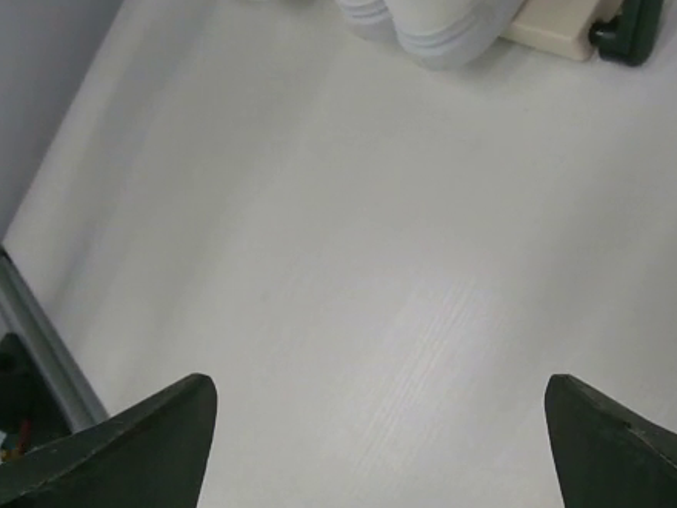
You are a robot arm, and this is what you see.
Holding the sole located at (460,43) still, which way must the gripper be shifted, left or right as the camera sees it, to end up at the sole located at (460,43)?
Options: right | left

right

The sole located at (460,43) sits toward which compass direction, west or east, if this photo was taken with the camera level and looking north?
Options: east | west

east

